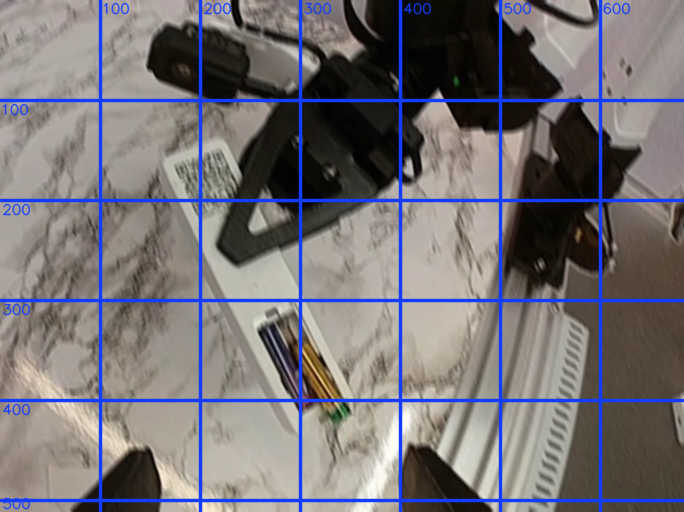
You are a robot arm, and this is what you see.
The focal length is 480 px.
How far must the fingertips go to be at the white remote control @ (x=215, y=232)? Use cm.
13.7 cm.
